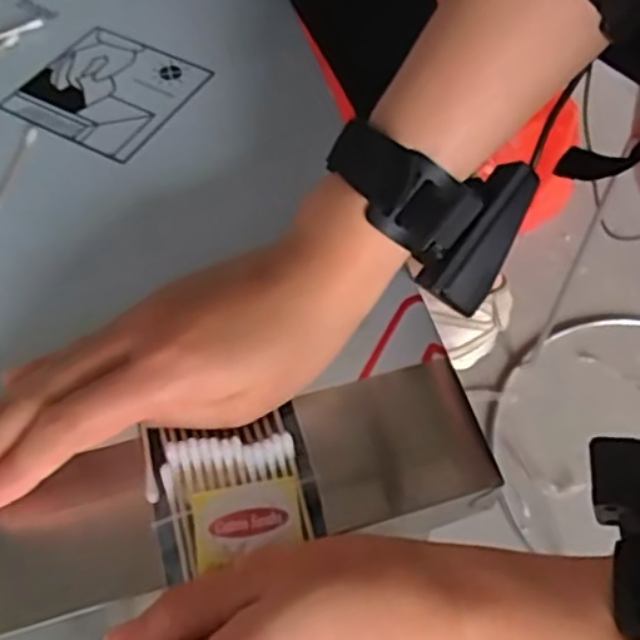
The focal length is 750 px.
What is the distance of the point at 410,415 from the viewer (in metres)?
0.321

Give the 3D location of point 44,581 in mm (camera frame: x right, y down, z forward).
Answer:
(-99, 93, 289)

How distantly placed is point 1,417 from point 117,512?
5.7cm

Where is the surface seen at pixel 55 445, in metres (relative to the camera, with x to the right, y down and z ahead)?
(-0.094, 0.043, 0.280)

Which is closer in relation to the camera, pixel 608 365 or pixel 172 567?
pixel 172 567

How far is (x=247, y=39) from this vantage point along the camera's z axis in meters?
0.461

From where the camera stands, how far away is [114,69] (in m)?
0.445

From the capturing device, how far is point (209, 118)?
1.408 ft

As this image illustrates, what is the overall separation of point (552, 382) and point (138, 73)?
0.576 meters

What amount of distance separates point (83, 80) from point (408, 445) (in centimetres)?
29.0

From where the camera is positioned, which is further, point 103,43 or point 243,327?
point 103,43

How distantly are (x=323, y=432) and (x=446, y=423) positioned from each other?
5.2 centimetres

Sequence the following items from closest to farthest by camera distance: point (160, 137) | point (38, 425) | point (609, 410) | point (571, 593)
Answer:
1. point (571, 593)
2. point (38, 425)
3. point (160, 137)
4. point (609, 410)

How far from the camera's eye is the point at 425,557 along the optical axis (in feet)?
0.861

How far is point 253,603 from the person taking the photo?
0.258 meters

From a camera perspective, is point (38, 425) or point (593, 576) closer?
point (593, 576)

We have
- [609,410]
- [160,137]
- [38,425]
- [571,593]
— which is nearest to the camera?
[571,593]

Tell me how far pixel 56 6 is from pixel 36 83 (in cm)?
7.8

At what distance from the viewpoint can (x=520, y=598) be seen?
0.802 ft

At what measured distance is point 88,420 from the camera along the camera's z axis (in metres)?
0.278

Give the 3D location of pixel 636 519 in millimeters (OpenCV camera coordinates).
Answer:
(109, 67, 263)

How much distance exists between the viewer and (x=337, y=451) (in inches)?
12.19
